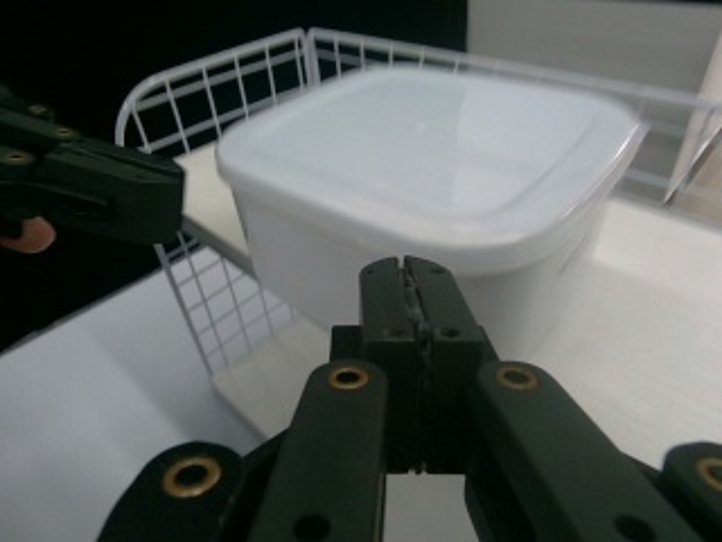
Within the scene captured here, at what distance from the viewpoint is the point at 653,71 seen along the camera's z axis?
1462 millimetres

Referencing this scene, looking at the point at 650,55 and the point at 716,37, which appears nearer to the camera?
the point at 716,37

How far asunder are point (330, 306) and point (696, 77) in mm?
1638

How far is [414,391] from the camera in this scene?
0.079 m

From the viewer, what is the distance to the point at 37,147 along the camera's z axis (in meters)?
0.175

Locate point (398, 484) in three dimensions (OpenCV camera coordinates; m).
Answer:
(0.025, 0.143, 0.329)

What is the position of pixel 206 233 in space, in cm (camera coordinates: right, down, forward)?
(-7.9, -1.9, 25.0)

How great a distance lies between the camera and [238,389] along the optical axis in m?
0.404

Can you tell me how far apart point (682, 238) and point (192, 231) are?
0.795ft

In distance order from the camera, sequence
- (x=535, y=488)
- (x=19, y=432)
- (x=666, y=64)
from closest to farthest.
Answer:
1. (x=535, y=488)
2. (x=19, y=432)
3. (x=666, y=64)

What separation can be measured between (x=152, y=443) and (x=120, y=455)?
0.079ft

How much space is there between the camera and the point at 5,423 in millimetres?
414

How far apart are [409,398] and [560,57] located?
6.058 ft

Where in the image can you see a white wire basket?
[208,77]

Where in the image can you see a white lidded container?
(425,145)

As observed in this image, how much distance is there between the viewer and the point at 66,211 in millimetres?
160

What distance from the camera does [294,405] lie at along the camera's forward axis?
1.268 ft

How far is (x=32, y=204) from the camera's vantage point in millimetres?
156

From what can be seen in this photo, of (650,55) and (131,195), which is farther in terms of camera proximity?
(650,55)
